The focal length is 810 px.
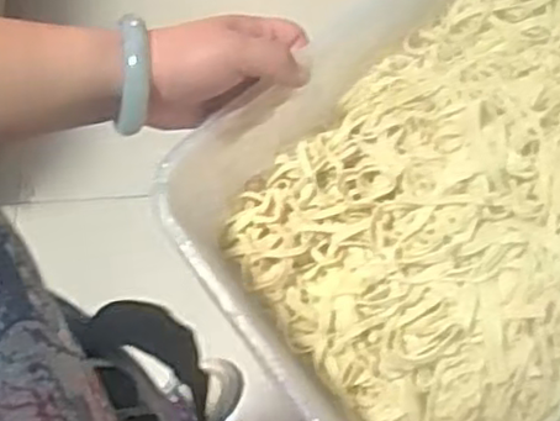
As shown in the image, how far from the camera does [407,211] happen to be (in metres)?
0.473

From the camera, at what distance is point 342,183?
0.517m

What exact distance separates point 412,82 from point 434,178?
7.8 cm

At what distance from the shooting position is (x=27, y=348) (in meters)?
0.262

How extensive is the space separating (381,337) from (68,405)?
0.835 feet

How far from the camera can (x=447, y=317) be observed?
18.04 inches

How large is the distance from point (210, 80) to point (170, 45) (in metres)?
0.029

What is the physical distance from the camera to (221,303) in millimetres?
443

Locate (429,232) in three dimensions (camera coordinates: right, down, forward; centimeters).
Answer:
(8.5, 1.2, 46.1)

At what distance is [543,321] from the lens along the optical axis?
1.425ft

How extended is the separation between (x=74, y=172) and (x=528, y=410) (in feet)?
3.728

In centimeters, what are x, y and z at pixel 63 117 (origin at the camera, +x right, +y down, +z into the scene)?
(-11.7, -5.2, 45.0)

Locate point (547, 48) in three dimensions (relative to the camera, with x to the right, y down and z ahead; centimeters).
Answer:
(16.8, -10.1, 49.2)

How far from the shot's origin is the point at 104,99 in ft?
1.472

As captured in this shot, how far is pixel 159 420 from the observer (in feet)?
1.233

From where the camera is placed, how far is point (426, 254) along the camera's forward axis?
461 mm

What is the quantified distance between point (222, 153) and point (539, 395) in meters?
0.232
